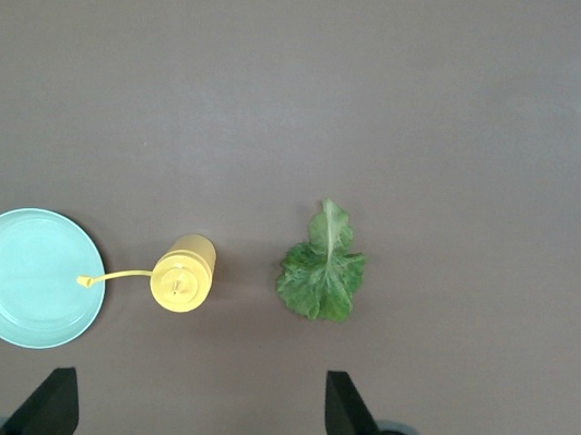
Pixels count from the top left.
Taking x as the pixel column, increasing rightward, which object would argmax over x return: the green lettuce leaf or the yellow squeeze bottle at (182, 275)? the green lettuce leaf
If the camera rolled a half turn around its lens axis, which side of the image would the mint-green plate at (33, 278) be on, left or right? right
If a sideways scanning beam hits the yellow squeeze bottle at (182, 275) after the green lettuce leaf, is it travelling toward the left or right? left
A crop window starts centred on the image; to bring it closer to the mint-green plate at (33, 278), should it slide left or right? left
